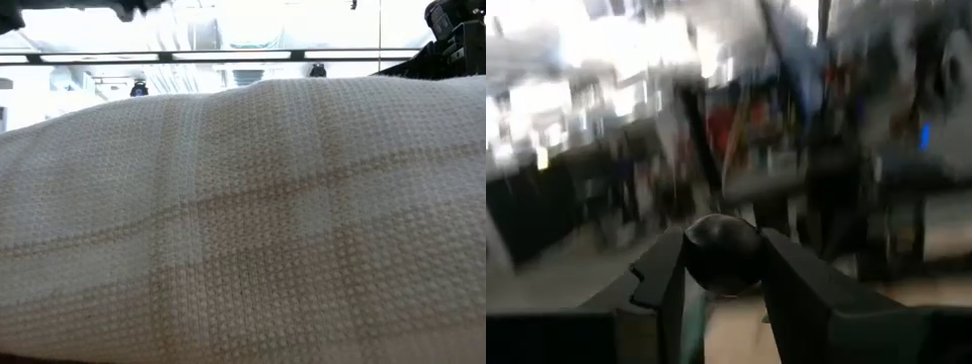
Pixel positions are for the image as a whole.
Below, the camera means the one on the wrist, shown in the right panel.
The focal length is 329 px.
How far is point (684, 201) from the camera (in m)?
3.82
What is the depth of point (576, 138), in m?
3.73
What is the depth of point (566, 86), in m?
3.65
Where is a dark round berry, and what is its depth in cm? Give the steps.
Location: (721, 252)
Edge pixels: (726, 214), (726, 294)
Apparent size = 294 - 214 = 80 px
Actual size ≈ 2.4 cm
Distance from the camera = focal length * actual size / apparent size = 329 * 2.4 / 80 = 9.9 cm
